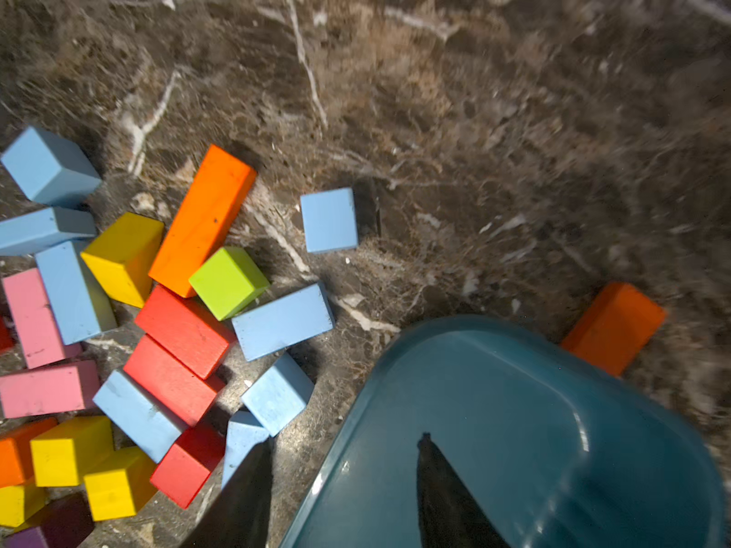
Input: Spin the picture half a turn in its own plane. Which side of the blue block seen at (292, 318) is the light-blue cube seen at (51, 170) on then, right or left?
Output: right
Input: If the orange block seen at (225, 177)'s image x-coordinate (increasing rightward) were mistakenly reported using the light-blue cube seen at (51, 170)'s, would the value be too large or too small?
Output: too small
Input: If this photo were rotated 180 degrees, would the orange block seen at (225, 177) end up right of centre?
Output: yes
